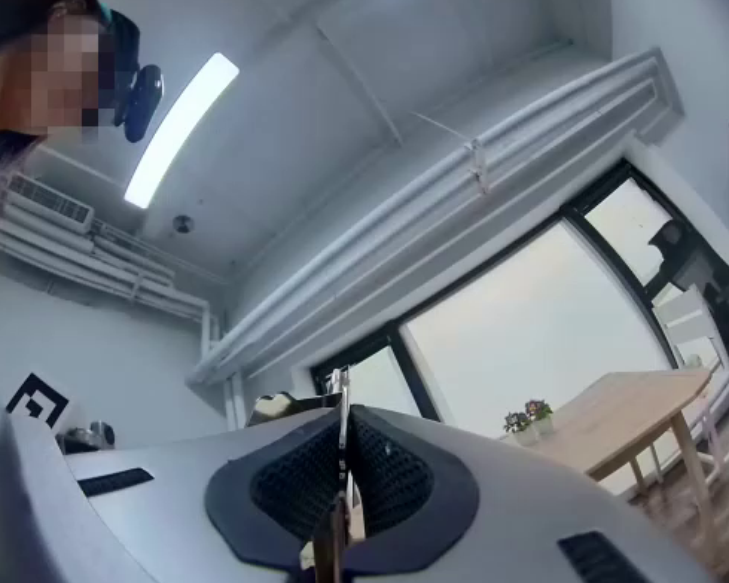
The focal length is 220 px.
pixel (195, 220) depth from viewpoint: 2.00 metres
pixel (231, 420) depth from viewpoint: 1.80 metres
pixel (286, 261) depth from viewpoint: 2.30 metres
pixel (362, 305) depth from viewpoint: 1.75 metres
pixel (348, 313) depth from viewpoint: 1.79 metres
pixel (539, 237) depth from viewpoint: 1.50 metres
